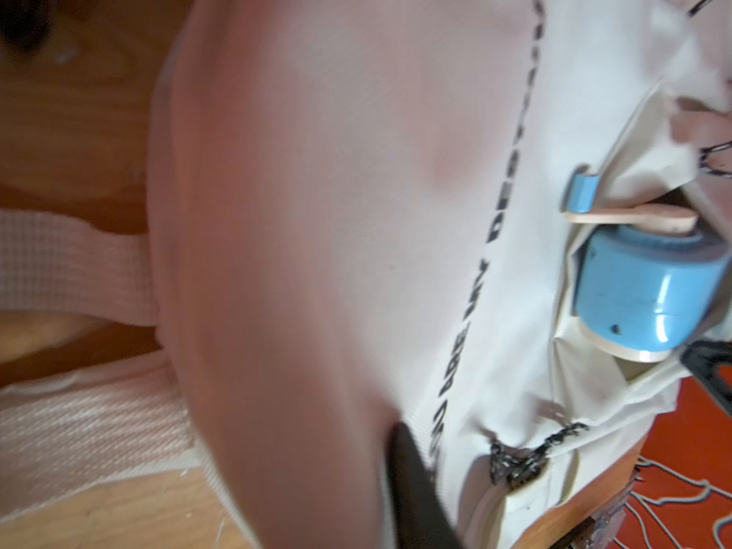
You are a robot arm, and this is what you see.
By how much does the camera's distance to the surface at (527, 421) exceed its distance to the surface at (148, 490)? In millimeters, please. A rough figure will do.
99 mm.
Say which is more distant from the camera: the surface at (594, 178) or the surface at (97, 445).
The surface at (594, 178).
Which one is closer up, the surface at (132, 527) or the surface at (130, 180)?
The surface at (130, 180).
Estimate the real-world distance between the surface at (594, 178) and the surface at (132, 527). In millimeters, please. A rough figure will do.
248 mm.
